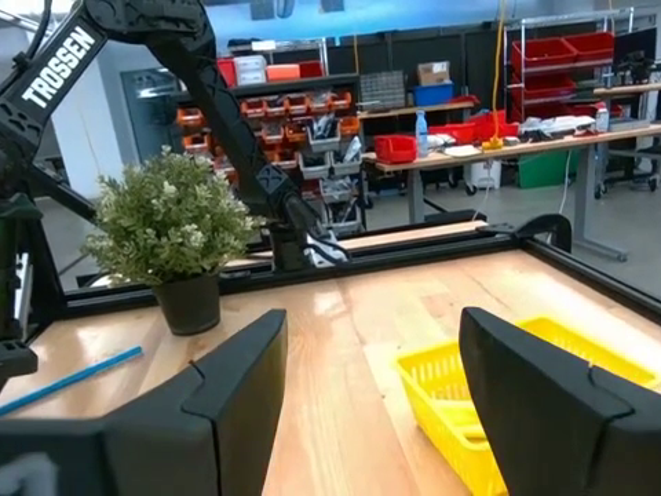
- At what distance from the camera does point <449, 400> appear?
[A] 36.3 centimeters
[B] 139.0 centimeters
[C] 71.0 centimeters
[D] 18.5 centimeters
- A
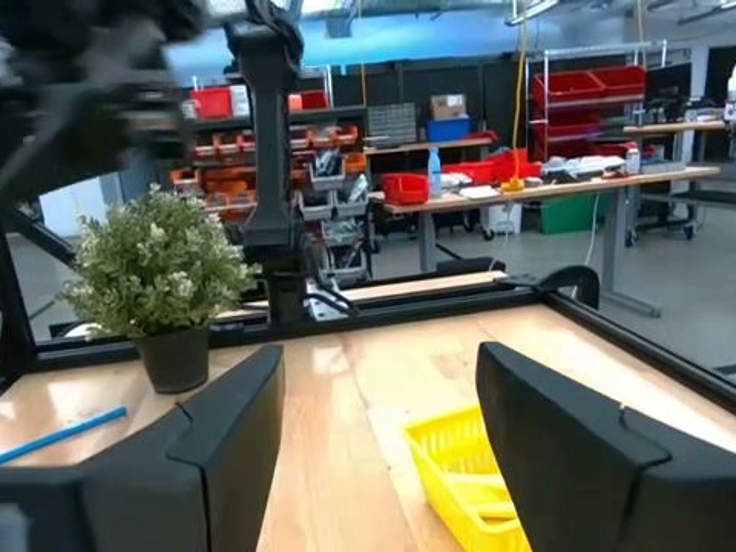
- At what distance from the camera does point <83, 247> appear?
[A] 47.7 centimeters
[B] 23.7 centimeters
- A
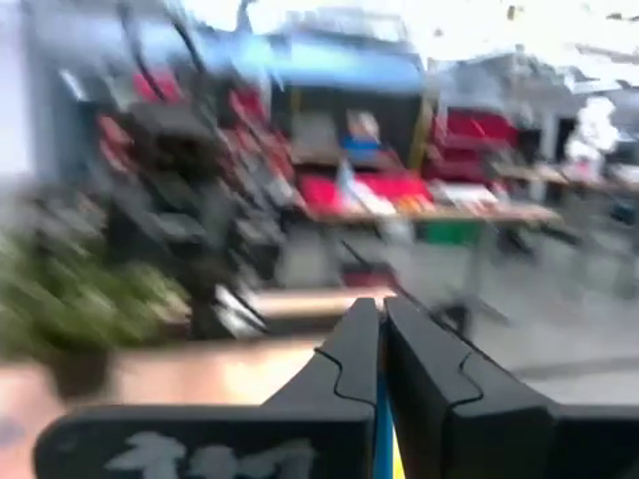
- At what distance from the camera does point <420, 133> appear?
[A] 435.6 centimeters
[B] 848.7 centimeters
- A
